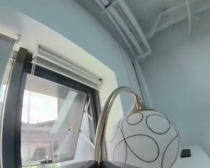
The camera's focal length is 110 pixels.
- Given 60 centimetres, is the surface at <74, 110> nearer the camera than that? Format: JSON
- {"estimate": false}
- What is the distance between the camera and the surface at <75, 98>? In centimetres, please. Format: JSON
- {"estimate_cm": 103.6}
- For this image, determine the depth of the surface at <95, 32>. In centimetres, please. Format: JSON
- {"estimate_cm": 120.0}
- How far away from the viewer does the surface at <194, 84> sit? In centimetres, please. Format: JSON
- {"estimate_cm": 173.6}
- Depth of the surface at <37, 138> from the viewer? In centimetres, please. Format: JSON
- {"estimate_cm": 65.3}
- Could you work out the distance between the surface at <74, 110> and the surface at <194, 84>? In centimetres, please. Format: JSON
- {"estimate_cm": 209.2}
